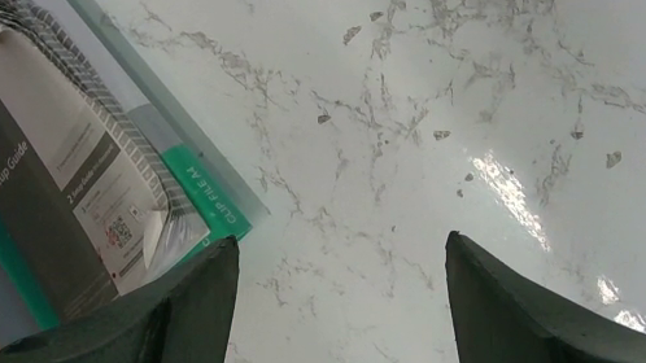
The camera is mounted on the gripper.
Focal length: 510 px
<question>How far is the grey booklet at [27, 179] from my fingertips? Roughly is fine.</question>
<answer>That's about 38 centimetres.</answer>
